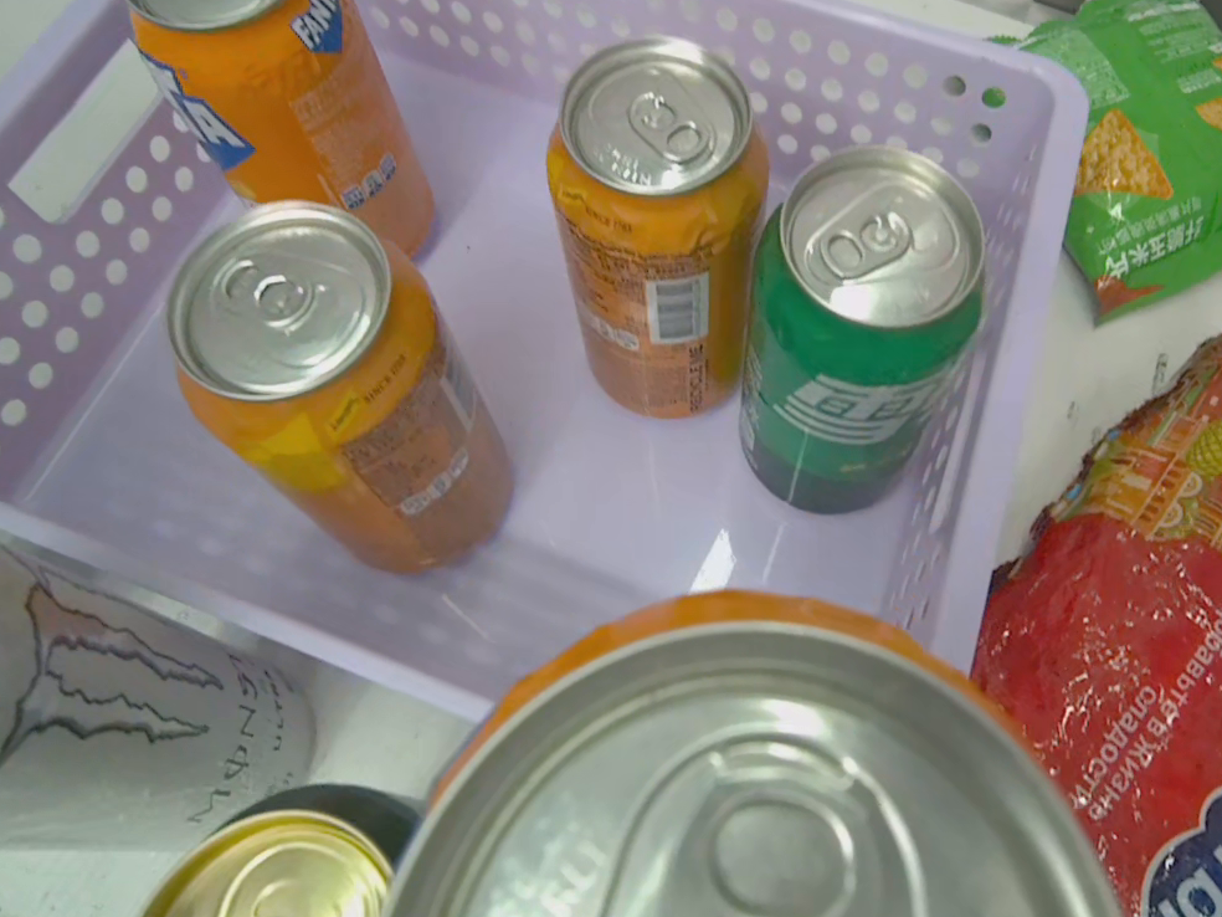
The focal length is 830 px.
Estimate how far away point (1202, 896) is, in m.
0.233
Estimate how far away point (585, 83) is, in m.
0.236
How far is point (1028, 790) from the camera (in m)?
0.062
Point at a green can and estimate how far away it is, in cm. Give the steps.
Pixel: (871, 247)
Opposite edges: (752, 319), (970, 341)
Size in pixels = √((970 − 752)² + (341 − 319)²) = 219 px
Actual size ≈ 5.9 cm
Depth = focal length × actual size / size in pixels = 830 × 5.9 / 219 = 22.4 cm
